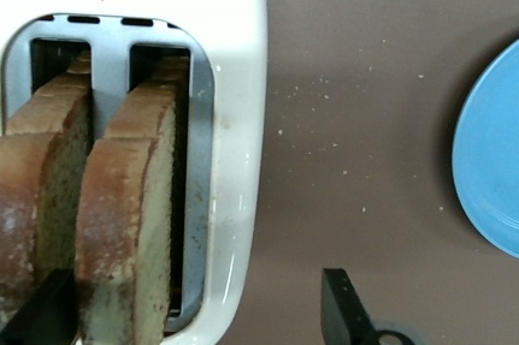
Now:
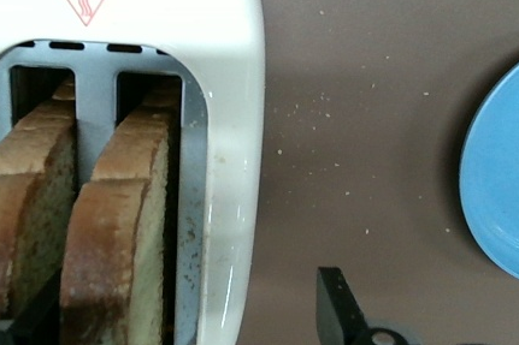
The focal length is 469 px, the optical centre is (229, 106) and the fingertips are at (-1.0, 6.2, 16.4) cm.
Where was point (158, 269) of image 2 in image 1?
[165, 229]
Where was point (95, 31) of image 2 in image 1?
[110, 6]
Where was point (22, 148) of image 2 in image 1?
[42, 111]
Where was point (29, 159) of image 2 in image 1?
[49, 120]
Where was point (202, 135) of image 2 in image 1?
[209, 103]
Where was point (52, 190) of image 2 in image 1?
[69, 151]
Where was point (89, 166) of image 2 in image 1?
[102, 131]
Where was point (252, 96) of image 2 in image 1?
[255, 68]
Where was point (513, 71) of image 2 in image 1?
[504, 53]
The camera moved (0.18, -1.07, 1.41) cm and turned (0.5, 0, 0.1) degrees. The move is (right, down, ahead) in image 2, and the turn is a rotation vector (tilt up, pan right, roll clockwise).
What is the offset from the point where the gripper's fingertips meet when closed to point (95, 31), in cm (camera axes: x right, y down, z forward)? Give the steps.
Same point in image 1: (110, 6)
Lens distortion: small
Corrected for the turn = (110, 6) rotated by (-0.5, 0, -0.1) degrees = (110, 10)
Disparity in y = 10 - 31 = -21 px
Pixels from centre = 10 - 106 = -96 px
Depth = (focal length * move down - pixels from centre * move ahead) / disparity = (469 * (-1.07) - (-96) * 1.41) / (-21) = (-501.83 - (-135.36)) / (-21) = -366.47 / (-21) = 17.5 cm
Right of the camera = (x - centre x) * depth / focal length = (95 - 229) * 17.5 / 469 = -5.0 cm
Down from the camera = (y - centre y) * depth / focal length = (31 - 106) * 17.5 / 469 = -2.8 cm
From the fingertips = (right, down, depth) - fingertips = (-5.0, -2.8, 17.5) - (-1.0, 6.2, 16.4) = (-4.0, -9.0, 1.1) cm
Between the fingers? no
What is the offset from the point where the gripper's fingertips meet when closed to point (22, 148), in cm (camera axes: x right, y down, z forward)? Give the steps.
Same point in image 1: (42, 111)
Lens distortion: small
Corrected for the turn = (42, 111) rotated by (-0.5, 0, -0.1) degrees = (42, 115)
Disparity in y = 115 - 148 = -33 px
Pixels from centre = 115 - 106 = 9 px
Depth = (focal length * move down - pixels from centre * move ahead) / disparity = (469 * (-1.07) - 9 * 1.41) / (-33) = (-501.83 - 12.69) / (-33) = -514.52 / (-33) = 15.6 cm
Right of the camera = (x - centre x) * depth / focal length = (22 - 229) * 15.6 / 469 = -6.9 cm
Down from the camera = (y - centre y) * depth / focal length = (148 - 106) * 15.6 / 469 = 1.4 cm
From the fingertips = (right, down, depth) - fingertips = (-6.9, 1.4, 15.6) - (-1.0, 6.2, 16.4) = (-5.9, -4.8, -0.8) cm
Between the fingers? no
